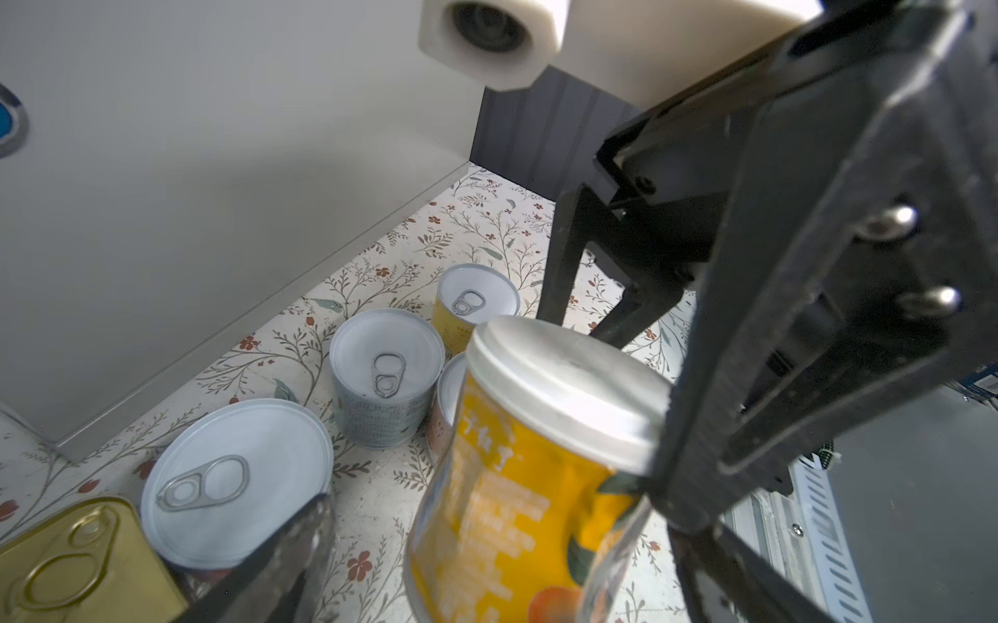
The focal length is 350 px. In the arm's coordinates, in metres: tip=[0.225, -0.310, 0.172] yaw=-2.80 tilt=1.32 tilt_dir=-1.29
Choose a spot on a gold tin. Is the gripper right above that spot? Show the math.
Gold tin: pixel (95, 559)
Where the gripper would land: (496, 514)
Gap right in the image ≈ -0.142 m
Gap up in the image ≈ 0.009 m (measured in the arm's xy plane; from this camera angle, the point appears below the landing spot)
Image right, in the arm's axes = (cos(yaw), sin(yaw)) = (cos(-2.80), sin(-2.80)) = (-0.942, -0.335)
Image up, in the arm's axes = (-sin(yaw), cos(yaw)) = (0.335, -0.942)
Move = gap right × image right + gap up × image up = -0.142 × (-0.942, -0.335) + 0.009 × (0.335, -0.942) = (0.137, 0.039) m
Target = tip + move = (0.225, -0.310) + (0.137, 0.039) = (0.362, -0.271) m
Distance to move = √(0.137² + 0.039²) = 0.142 m
Lined up (within 0.02 m)? 0.142 ≥ 0.02, so no
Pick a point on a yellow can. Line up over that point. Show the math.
Yellow can: pixel (532, 507)
Where the gripper would land: (496, 514)
Gap right in the image ≈ 0.003 m
Gap up in the image ≈ -0.006 m
Image right, in the arm's axes = (cos(yaw), sin(yaw)) = (cos(-2.80), sin(-2.80)) = (-0.942, -0.335)
Image up, in the arm's axes = (-sin(yaw), cos(yaw)) = (0.335, -0.942)
Move = gap right × image right + gap up × image up = 0.003 × (-0.942, -0.335) + (-0.006) × (0.335, -0.942) = (-0.005, 0.005) m
Target = tip + move = (0.225, -0.310) + (-0.005, 0.005) = (0.220, -0.305) m
Distance to move = √((-0.005)² + 0.005²) = 0.007 m
Lined up before the move (within 0.02 m)? 0.007 < 0.02, so yes
